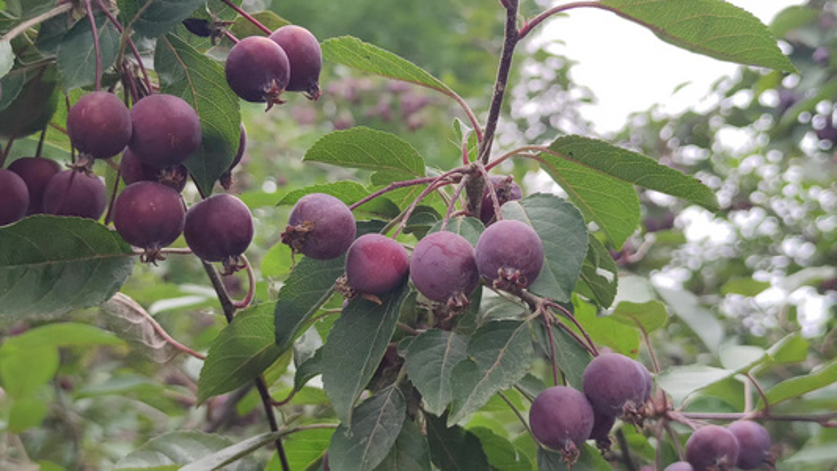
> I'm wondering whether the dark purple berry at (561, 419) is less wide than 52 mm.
Yep.
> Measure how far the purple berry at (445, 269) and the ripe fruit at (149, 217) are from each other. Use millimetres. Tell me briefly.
About 98 mm apart.
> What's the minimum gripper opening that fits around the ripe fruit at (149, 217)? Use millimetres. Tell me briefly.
Around 23 mm, I'd say.
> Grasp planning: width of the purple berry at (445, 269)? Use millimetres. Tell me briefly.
Just about 21 mm.
